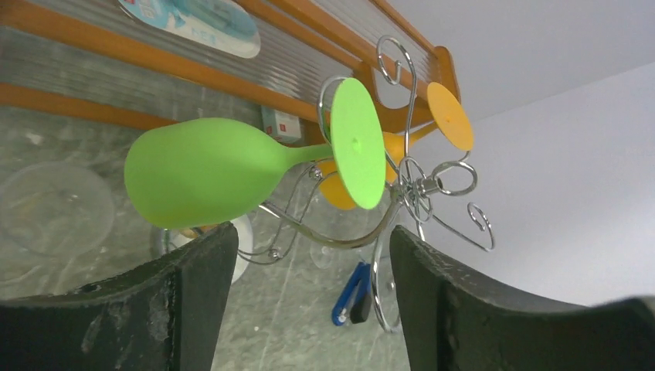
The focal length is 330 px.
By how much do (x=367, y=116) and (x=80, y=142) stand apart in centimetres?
35.0

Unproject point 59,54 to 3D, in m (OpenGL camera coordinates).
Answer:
(-0.306, 0.153, -0.378)

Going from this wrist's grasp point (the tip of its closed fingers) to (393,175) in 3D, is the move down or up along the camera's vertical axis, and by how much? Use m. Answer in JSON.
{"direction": "up", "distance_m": 0.029}

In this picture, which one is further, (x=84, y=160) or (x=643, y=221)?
(x=643, y=221)

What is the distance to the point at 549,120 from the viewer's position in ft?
2.541

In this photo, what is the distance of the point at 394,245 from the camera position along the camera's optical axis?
0.136m

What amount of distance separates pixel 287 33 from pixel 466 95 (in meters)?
0.493

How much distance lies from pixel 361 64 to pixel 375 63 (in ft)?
0.923

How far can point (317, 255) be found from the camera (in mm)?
633

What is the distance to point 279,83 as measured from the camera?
423 millimetres

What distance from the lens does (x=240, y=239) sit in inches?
19.20

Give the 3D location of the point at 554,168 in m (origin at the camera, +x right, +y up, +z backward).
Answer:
(0.517, 0.042, -0.748)

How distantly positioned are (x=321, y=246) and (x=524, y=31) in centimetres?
53.8

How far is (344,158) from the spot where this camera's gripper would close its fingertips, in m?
0.043

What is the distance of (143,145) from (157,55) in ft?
0.391

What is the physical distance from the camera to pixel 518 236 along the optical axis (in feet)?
2.516

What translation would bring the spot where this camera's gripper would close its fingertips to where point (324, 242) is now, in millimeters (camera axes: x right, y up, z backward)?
(4, -37, -186)

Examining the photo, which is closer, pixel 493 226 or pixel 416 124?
pixel 416 124

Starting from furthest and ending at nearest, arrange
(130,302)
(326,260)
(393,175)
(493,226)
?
1. (493,226)
2. (326,260)
3. (393,175)
4. (130,302)

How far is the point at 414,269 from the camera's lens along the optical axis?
0.349ft

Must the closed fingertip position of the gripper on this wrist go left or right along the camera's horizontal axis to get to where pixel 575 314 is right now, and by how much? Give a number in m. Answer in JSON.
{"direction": "right", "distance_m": 0.038}

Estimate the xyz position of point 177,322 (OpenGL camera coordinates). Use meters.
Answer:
(-0.040, -0.036, -0.089)

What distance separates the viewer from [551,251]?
71.9 cm

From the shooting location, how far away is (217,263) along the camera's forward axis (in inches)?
4.75

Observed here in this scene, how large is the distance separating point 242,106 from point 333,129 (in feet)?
1.473

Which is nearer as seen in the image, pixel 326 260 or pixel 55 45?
pixel 55 45

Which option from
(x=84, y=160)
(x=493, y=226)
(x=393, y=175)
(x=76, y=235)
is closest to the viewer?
(x=393, y=175)
